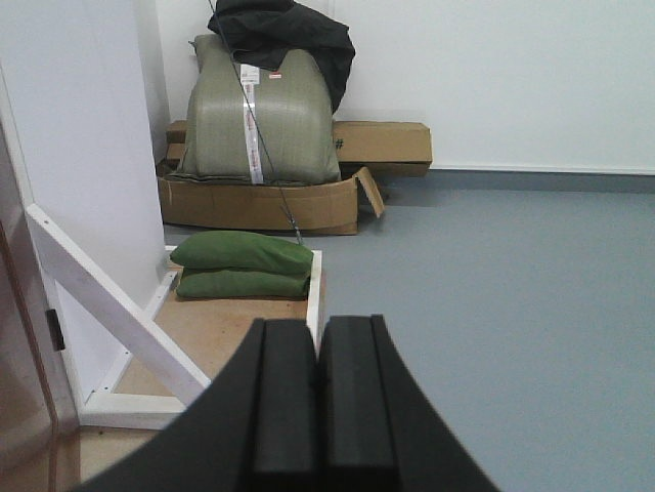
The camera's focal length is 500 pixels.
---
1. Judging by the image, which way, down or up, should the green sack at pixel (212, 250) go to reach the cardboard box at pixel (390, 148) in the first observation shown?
up
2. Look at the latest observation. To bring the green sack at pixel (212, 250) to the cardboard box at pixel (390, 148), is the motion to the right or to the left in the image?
right
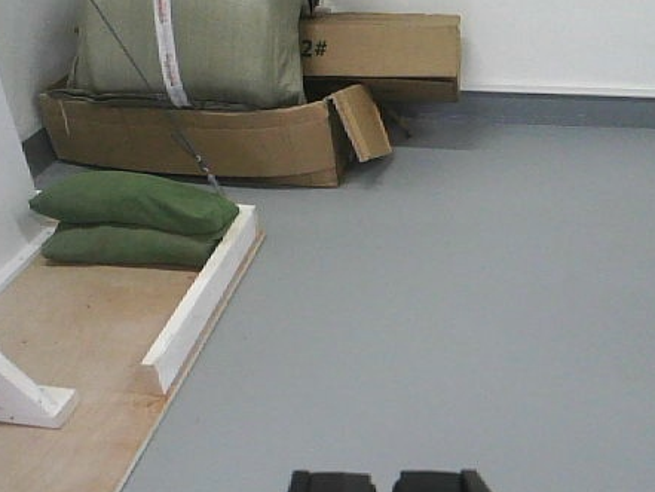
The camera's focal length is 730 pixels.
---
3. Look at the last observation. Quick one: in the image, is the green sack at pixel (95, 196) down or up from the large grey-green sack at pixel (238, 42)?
down
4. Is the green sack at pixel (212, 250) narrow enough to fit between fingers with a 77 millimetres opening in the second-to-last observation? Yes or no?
No.
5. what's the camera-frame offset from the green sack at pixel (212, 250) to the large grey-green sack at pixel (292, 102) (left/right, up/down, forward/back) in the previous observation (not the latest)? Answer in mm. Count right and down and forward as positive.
[+250, -566, +320]
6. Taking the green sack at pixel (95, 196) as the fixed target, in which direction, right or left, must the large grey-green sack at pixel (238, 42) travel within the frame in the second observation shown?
left
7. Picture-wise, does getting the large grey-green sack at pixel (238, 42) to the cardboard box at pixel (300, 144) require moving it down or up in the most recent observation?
down
